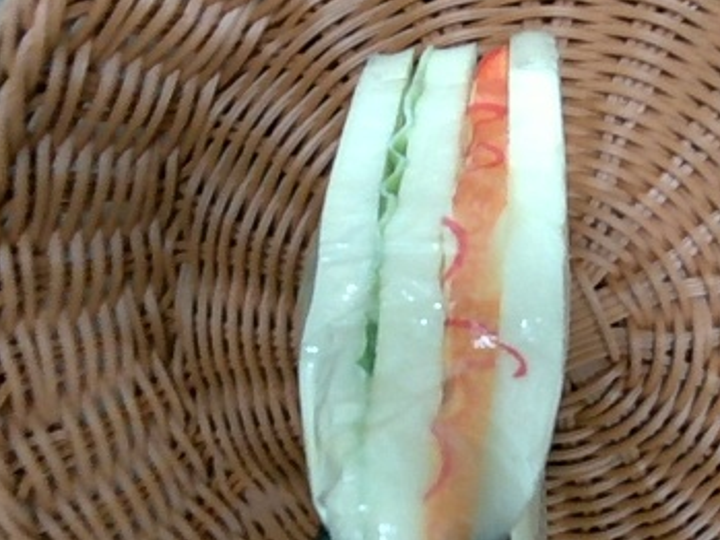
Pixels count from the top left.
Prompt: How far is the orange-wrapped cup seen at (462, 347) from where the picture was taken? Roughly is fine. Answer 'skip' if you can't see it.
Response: skip

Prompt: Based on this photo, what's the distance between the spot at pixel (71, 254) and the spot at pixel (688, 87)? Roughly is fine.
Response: 17 cm

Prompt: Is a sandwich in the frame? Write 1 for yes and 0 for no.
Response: 1

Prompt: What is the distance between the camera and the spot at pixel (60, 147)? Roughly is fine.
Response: 21 cm

